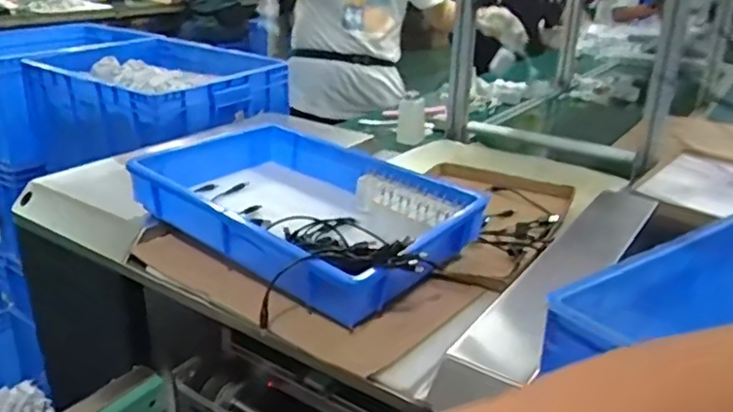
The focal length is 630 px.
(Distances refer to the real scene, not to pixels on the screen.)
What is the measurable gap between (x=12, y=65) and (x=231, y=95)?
56.1cm

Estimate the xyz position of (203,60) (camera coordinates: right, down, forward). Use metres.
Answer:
(-0.432, -0.386, 1.666)

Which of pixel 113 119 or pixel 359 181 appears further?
pixel 113 119

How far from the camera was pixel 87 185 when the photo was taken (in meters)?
1.00

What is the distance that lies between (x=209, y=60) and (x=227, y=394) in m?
1.03

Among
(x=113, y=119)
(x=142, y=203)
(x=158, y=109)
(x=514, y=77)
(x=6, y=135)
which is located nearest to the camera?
(x=142, y=203)

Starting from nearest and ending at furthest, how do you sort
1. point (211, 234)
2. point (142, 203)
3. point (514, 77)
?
point (211, 234) → point (142, 203) → point (514, 77)

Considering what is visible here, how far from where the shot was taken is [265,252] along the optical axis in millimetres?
742

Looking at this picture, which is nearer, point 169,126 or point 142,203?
point 142,203

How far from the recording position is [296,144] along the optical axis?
104.1 cm

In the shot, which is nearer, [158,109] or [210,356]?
[210,356]

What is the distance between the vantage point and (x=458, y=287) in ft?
2.63

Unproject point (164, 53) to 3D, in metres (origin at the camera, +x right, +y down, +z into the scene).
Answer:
(-0.554, -0.418, 1.725)

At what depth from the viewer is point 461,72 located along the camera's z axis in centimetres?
162.6

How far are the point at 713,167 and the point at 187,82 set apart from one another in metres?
1.18

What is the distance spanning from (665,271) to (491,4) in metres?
1.11

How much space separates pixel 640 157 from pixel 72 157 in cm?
130.5

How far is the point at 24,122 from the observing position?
60.62 inches

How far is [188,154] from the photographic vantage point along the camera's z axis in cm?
101.7

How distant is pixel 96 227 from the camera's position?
92.3cm

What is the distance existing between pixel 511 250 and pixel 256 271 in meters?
0.35

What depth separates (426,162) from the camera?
51.30 inches

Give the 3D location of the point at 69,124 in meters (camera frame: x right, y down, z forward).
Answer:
(-0.705, -0.193, 1.491)
